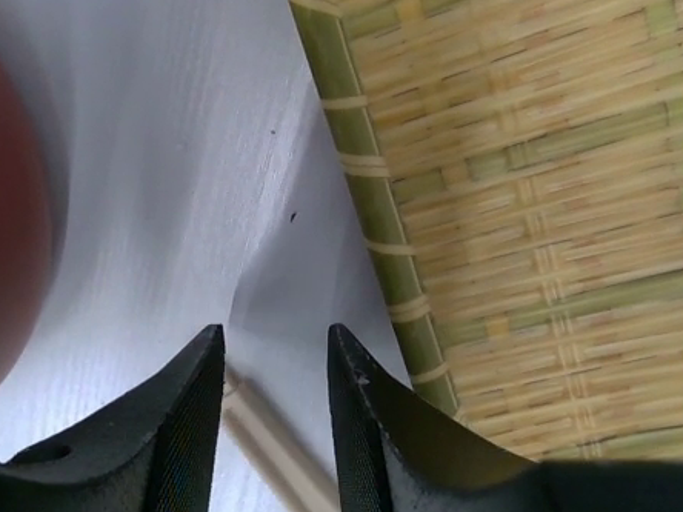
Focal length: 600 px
How far off is point (x=222, y=40) from point (x=266, y=489) in cm? Roughly is fine. -> 12 centimetres
Where along the depth axis is point (x=331, y=265), counting from the camera in cm? Roughly is fine. -> 14 centimetres
Is the gap between the camera and point (x=382, y=342) smaller than 7 centimetres? (yes/no) -> No
Pick the farther one: point (x=343, y=102) or point (x=266, y=489). -> Point (x=266, y=489)
